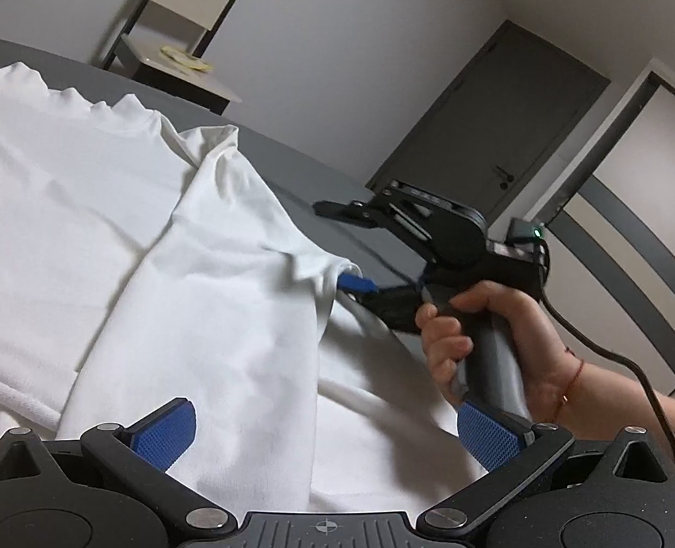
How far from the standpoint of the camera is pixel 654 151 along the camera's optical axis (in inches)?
63.20

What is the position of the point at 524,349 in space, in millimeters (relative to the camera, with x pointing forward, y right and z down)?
(255, 126, 49)

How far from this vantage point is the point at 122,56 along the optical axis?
1.139 m

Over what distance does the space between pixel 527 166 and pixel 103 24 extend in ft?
8.116

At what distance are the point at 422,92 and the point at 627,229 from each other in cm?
166.7

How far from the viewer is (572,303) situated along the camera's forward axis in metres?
1.811

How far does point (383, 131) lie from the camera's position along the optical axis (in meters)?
2.745

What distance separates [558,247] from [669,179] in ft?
2.462

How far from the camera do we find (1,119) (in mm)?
206

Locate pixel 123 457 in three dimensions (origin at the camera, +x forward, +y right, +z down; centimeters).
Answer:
(7.6, -4.7, 4.0)

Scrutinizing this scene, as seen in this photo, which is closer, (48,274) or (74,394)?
(74,394)

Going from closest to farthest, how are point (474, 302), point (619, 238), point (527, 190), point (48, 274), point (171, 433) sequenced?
1. point (171, 433)
2. point (48, 274)
3. point (474, 302)
4. point (619, 238)
5. point (527, 190)

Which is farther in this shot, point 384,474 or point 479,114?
point 479,114

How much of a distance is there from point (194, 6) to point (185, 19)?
6.8 cm

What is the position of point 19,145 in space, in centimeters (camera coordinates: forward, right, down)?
(20.4, -20.9, -9.2)

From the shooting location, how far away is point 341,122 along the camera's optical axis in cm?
243.2

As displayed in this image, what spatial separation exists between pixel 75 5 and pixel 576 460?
5.776 feet

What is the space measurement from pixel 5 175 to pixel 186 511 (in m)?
0.223

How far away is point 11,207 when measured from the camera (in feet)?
0.545

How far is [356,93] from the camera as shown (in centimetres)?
232.9

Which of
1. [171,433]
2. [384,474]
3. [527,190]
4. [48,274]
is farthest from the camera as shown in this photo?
[527,190]

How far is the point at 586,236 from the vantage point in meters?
1.809
